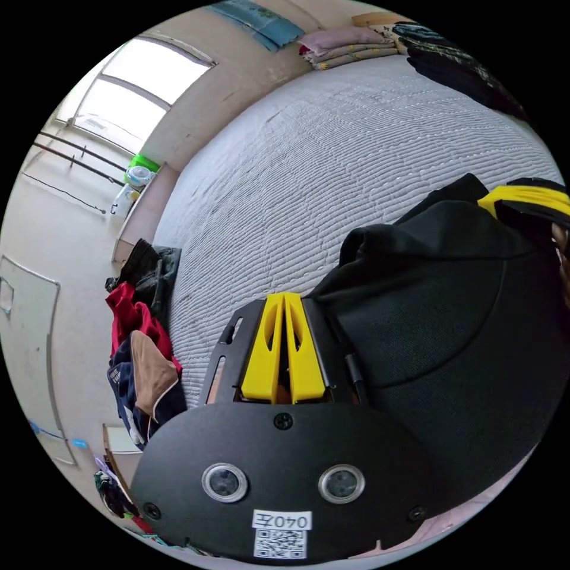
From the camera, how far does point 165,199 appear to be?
1298 mm

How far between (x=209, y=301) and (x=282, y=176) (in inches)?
11.48

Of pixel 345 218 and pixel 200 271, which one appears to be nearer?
pixel 345 218

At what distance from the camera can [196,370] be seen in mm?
272

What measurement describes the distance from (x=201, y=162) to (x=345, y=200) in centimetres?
137.4

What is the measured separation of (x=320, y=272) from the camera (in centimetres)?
19.1

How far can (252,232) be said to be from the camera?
29.0cm

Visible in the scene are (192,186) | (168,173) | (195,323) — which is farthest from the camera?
(168,173)

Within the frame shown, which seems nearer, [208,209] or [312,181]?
[312,181]

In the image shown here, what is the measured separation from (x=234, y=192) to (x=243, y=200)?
0.081 metres

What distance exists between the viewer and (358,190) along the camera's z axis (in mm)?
192

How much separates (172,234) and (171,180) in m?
1.464

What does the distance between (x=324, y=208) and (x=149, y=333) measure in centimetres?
47.1

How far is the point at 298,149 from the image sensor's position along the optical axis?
0.300 meters

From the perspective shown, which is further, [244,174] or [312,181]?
[244,174]

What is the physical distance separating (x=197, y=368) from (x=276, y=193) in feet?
1.202

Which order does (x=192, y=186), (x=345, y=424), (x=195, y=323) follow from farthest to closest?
(x=192, y=186) > (x=195, y=323) > (x=345, y=424)

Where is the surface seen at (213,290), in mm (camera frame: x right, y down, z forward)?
(-145, -1, 305)

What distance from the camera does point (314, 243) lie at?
0.678ft

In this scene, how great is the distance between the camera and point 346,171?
0.694ft

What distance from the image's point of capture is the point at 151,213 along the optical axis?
1.154m

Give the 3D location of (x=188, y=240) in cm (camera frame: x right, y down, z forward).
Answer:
(-33.7, -17.1, 49.2)

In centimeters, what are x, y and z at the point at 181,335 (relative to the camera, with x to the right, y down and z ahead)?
(-25.3, 10.5, 34.0)
